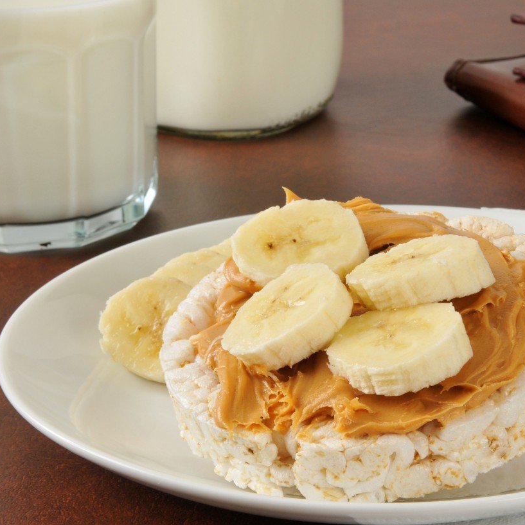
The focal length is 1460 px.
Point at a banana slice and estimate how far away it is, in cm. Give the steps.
Position in the image: (421, 274)
Endpoints: (348, 286), (485, 260)
Apparent span = √((485 - 348)² + (286 - 260)²) = 139 px
Real span ≈ 3.2 cm
Distance = focal length · real span / apparent span = 1460 · 3.2 / 139 = 33.6 cm
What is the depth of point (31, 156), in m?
0.451
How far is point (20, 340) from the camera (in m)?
0.368
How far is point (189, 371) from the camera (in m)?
0.341
